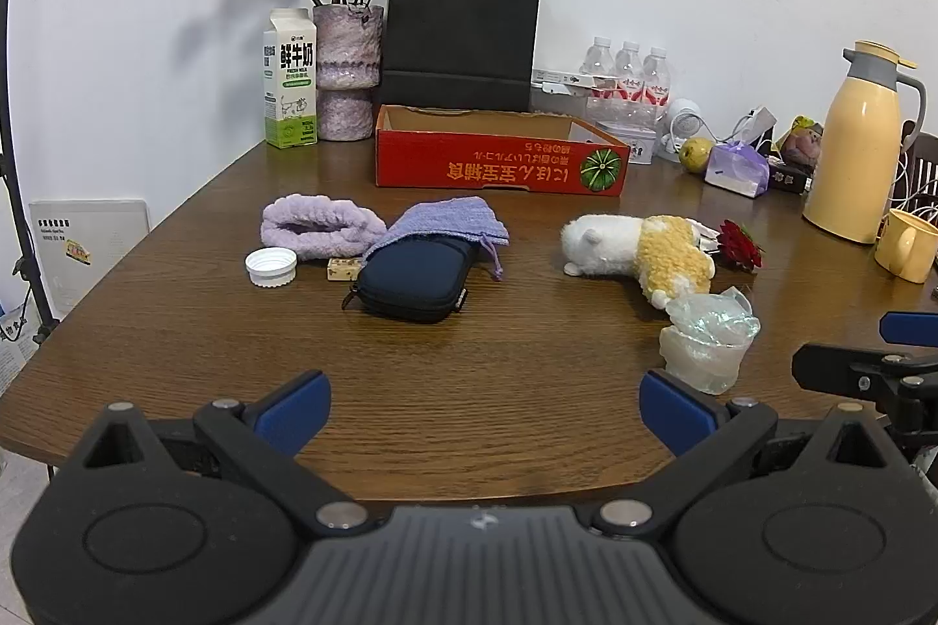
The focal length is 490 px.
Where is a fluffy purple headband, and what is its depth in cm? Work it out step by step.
Location: (316, 227)
Edge pixels: (322, 258), (324, 196)
Apparent span = √((324 - 322)² + (258 - 196)²) = 62 px
Physical span ≈ 5.0 cm
Distance from the camera = focal length × physical span / apparent span = 490 × 5.0 / 62 = 39.5 cm
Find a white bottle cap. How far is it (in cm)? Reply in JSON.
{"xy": [273, 268], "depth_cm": 33.9}
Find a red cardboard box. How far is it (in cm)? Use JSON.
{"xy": [424, 148], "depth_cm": 56.2}
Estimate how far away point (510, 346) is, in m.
0.31
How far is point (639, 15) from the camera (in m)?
0.86
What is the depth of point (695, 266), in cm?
33.9
